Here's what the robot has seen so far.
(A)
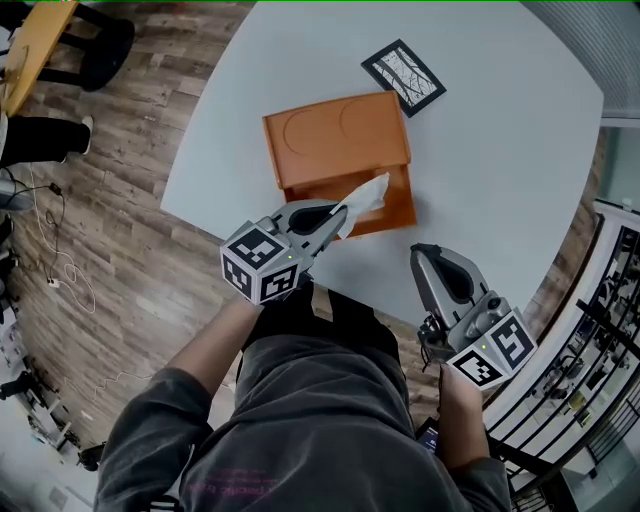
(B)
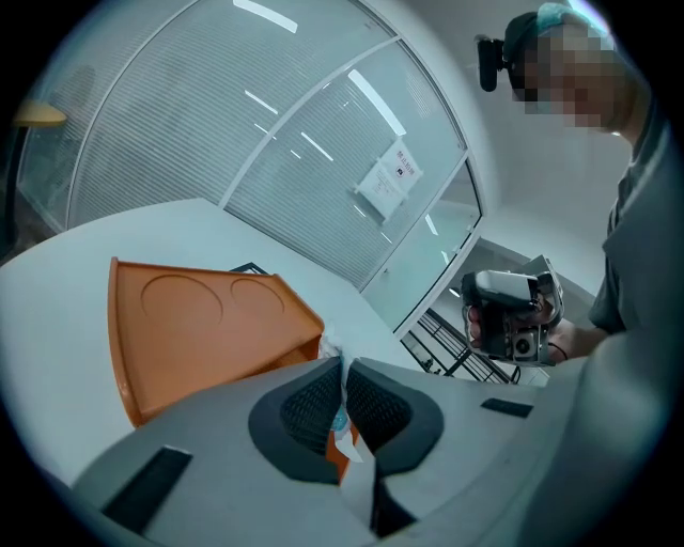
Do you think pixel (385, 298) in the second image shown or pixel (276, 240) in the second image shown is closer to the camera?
Pixel (276, 240) in the second image shown
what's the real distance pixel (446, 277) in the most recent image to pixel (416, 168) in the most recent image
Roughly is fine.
1308 mm
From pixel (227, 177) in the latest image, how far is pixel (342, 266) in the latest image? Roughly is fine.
841 mm
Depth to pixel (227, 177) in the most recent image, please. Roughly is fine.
602 mm
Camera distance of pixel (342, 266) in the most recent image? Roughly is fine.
1094 mm
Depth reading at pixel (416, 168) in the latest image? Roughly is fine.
947 mm
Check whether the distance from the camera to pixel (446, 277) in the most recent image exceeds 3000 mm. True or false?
False
